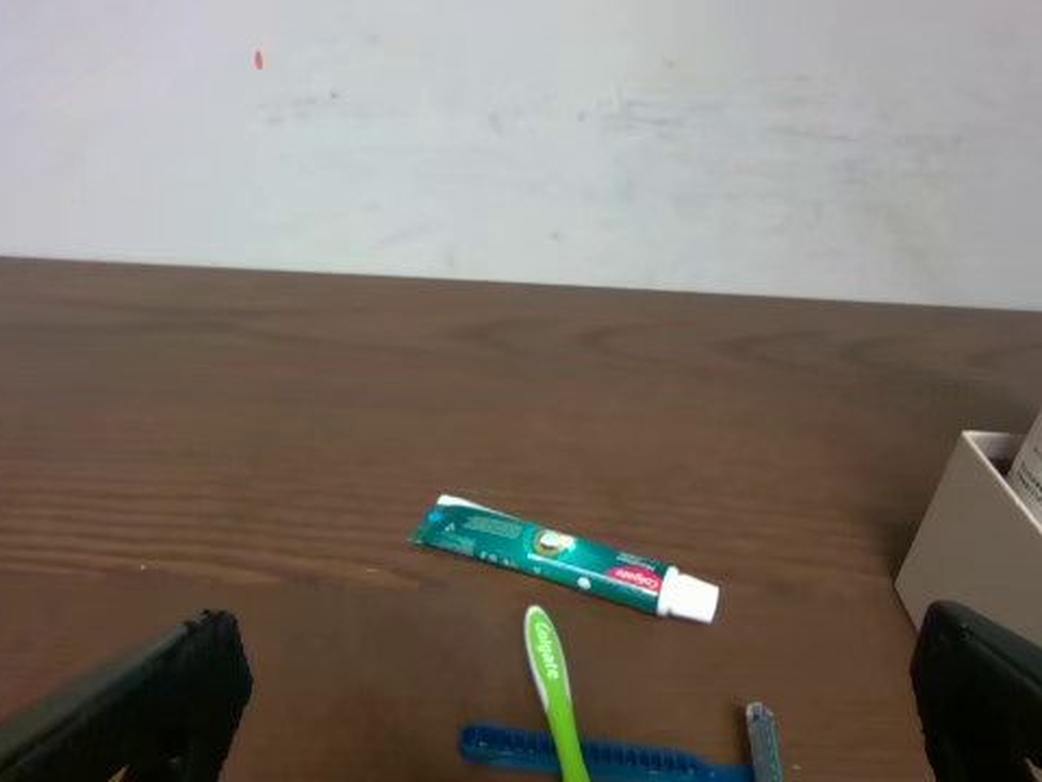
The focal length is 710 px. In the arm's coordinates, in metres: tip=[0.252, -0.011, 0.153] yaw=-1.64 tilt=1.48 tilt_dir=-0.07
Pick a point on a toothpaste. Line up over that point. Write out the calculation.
Toothpaste: at (563, 557)
Going straight down, the gripper lands: below the picture
Gap right in the picture: about 0.013 m
Gap up in the picture: about 0.170 m
Picture right, in the arm's axes = (cos(yaw), sin(yaw)) = (cos(-1.64), sin(-1.64)) = (-0.069, -0.998)
Picture up, in the arm's axes = (-sin(yaw), cos(yaw)) = (0.998, -0.069)
Move = gap right * picture right + gap up * picture up = 0.013 * (-0.069, -0.998) + 0.170 * (0.998, -0.069) = (0.169, -0.025) m
Goal = tip + move = (0.252, -0.011) + (0.169, -0.025) = (0.421, -0.036) m
Distance to move = sqrt(0.169^2 + (-0.025)^2) = 0.171 m
Already lined up (within 0.02 m)? 0.171 >= 0.02, so no
